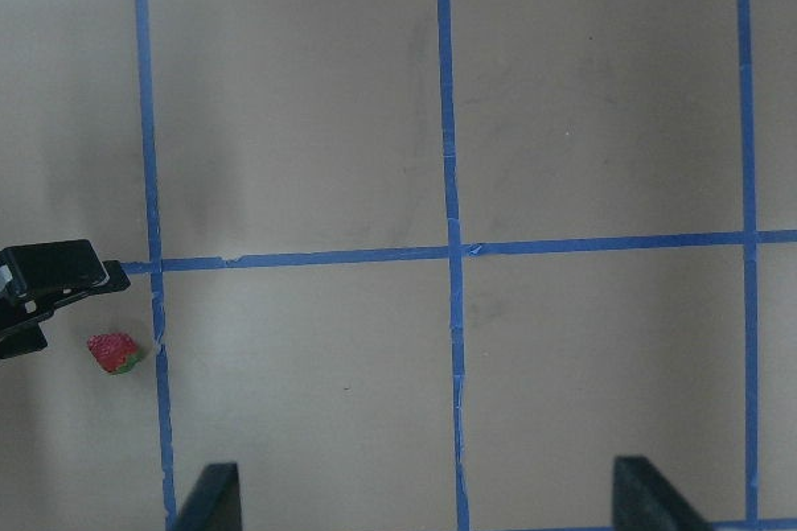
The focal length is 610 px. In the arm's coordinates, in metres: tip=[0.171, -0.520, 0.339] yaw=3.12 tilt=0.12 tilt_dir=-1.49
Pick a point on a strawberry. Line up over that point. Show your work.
Strawberry: pixel (114, 350)
Going straight down, the gripper lands at: (401, 330)
Error right in the image ≈ -0.224 m
Error up in the image ≈ -0.008 m
Image right, in the arm's axes = (cos(yaw), sin(yaw)) = (cos(3.12), sin(3.12)) = (-1.000, 0.022)
Image up, in the arm's axes = (-sin(yaw), cos(yaw)) = (-0.022, -1.000)
Move = error right × image right + error up × image up = -0.224 × (-1.000, 0.022) + (-0.008) × (-0.022, -1.000) = (0.224, 0.003) m
New position = tip + move = (0.171, -0.520) + (0.224, 0.003) = (0.395, -0.517) m
Length of the move = √(0.224² + 0.003²) = 0.224 m
Already lined up (within 0.02 m)? 0.224 ≥ 0.02, so no
